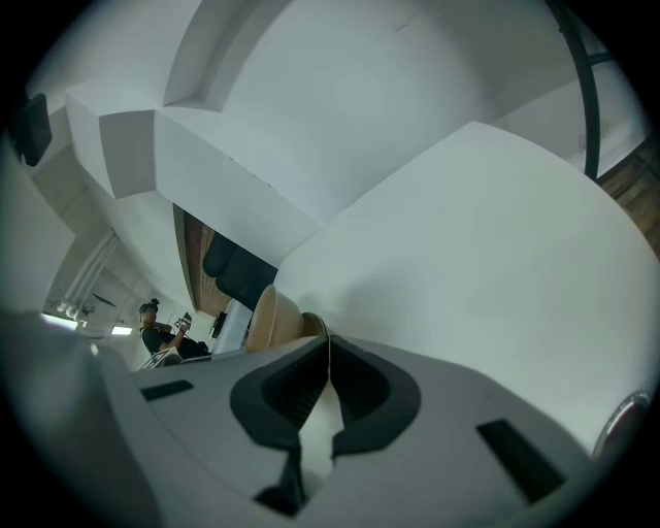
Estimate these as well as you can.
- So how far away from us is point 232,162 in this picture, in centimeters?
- Roughly 37.0 centimeters
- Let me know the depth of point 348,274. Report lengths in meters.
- Roughly 0.276 meters
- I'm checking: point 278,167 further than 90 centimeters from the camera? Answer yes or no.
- No
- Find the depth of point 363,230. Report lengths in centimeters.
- Roughly 31.2 centimeters
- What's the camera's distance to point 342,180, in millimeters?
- Roughly 391 millimeters
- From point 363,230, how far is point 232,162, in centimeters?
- Roughly 42.0 centimeters
